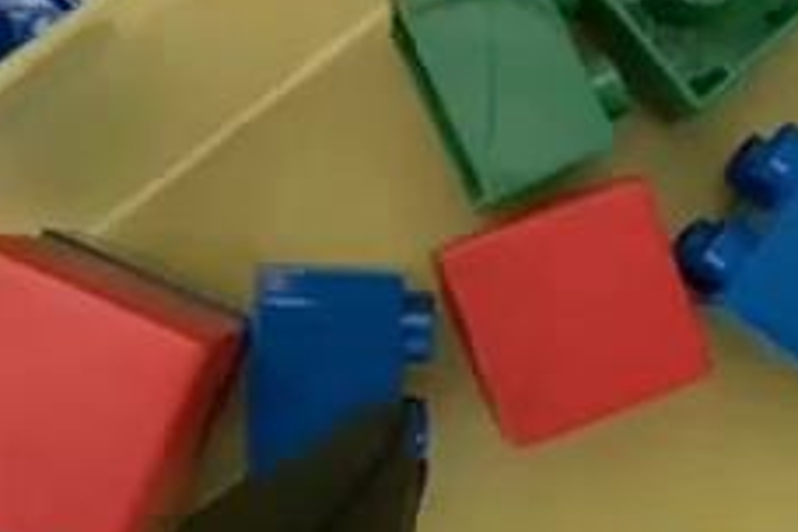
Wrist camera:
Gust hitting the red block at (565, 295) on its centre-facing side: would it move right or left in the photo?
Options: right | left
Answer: right
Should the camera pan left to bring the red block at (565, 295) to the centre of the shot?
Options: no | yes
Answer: no
